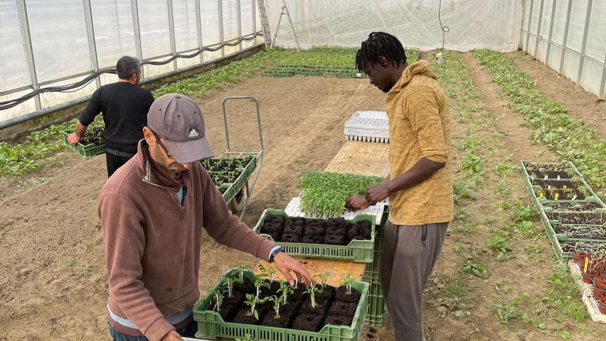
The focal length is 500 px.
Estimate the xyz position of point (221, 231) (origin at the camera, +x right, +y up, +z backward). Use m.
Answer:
(-0.42, -0.31, -2.58)

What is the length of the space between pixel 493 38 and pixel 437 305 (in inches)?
799

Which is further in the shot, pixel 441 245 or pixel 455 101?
pixel 455 101

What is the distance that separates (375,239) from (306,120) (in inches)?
292

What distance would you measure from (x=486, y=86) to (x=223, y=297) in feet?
43.8

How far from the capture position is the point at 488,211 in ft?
21.0

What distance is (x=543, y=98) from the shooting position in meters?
11.9

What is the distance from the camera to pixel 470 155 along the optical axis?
8211 millimetres

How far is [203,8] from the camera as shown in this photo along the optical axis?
1727cm

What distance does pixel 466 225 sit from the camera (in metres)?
6.02

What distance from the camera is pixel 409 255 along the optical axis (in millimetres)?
3023

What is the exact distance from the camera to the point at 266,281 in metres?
2.85

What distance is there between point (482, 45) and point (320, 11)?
758cm

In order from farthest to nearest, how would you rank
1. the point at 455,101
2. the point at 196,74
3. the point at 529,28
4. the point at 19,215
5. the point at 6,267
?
the point at 529,28, the point at 196,74, the point at 455,101, the point at 19,215, the point at 6,267

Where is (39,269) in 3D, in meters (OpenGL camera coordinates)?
(-2.66, -1.00, -5.07)

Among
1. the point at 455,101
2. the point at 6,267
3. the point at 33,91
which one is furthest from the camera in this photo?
the point at 455,101

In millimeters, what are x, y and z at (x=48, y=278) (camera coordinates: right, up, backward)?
(-2500, -1056, -4926)

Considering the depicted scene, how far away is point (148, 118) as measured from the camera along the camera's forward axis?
1.94m

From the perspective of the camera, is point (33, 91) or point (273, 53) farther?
point (273, 53)

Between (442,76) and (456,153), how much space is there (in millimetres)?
7760

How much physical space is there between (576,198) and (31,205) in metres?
6.96

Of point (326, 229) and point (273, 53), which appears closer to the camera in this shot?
point (326, 229)

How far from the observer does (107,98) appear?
5.05 m
